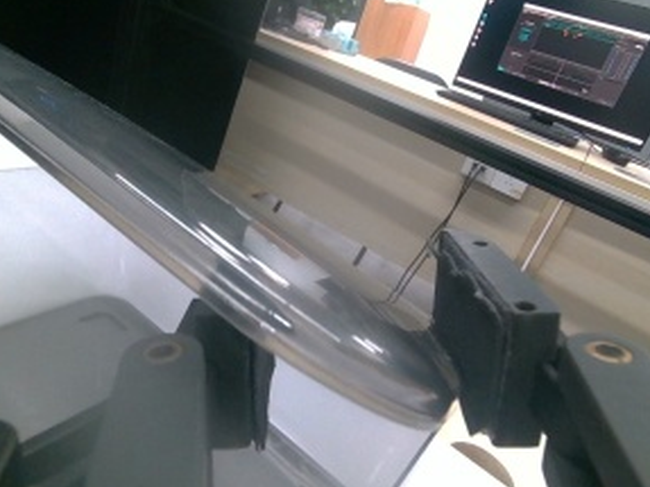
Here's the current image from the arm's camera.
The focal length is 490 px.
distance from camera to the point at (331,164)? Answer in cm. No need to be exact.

156 centimeters

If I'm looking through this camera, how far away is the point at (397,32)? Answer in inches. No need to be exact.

142 inches

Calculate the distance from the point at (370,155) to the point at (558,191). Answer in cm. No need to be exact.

66 centimeters

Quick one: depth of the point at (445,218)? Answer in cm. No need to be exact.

137 centimeters

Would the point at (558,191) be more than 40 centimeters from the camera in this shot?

yes

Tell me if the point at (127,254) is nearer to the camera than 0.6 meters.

yes

